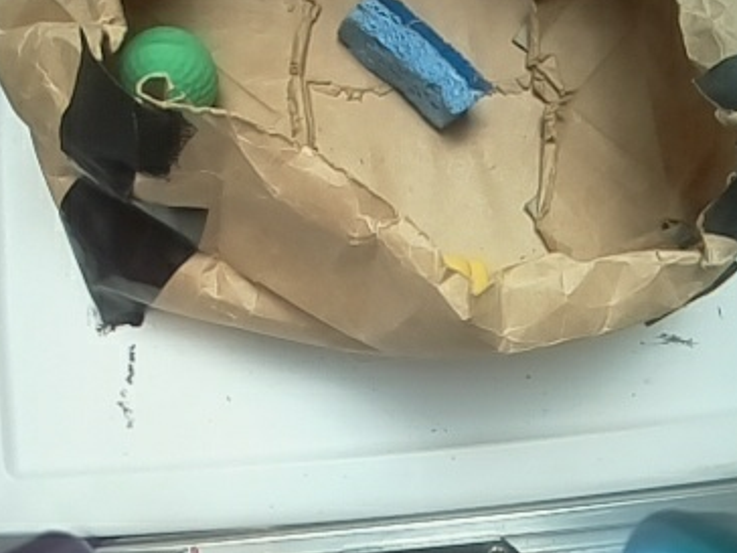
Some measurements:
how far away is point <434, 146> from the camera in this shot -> 30.7 centimetres
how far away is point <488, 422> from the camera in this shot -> 28.5 centimetres
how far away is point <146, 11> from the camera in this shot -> 31.6 centimetres
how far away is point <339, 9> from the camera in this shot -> 31.8 centimetres
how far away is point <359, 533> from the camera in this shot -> 27.6 centimetres
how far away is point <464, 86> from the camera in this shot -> 28.5 centimetres
